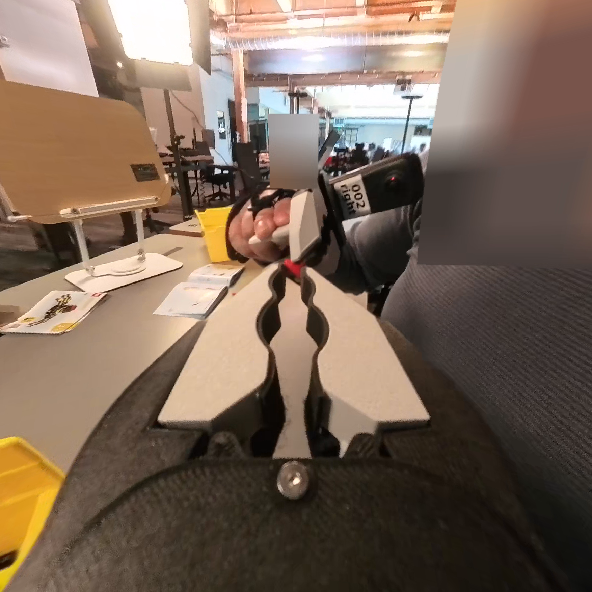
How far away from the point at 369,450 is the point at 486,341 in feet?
0.733

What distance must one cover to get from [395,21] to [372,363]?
6821mm

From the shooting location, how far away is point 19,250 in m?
2.702

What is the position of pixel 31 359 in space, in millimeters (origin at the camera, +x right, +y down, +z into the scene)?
(-388, 93, 399)

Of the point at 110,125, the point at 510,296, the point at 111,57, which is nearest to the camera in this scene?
the point at 510,296

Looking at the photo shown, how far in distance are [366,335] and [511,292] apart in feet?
0.628

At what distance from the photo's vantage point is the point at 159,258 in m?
0.764

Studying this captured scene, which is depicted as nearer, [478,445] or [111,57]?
[478,445]

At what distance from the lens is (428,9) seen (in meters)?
4.593

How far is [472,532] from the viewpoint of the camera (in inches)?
1.74

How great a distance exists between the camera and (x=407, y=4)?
450.0 centimetres

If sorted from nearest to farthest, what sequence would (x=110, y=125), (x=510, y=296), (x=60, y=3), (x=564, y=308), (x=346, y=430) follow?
(x=346, y=430) → (x=564, y=308) → (x=510, y=296) → (x=110, y=125) → (x=60, y=3)

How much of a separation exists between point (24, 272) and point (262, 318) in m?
3.120

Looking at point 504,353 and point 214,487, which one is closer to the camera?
point 214,487

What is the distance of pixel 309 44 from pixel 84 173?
20.440ft

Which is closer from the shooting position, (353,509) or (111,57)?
(353,509)

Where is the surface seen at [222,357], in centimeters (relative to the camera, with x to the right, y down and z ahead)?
(-2.2, 1.8, 8.1)

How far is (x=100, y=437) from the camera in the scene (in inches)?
2.39

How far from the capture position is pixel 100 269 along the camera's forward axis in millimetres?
681

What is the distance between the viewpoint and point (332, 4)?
4700mm

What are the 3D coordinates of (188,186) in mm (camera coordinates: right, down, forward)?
(-1340, -1365, 3374)

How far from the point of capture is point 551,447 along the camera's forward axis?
176 millimetres

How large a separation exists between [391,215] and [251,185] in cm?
241.6
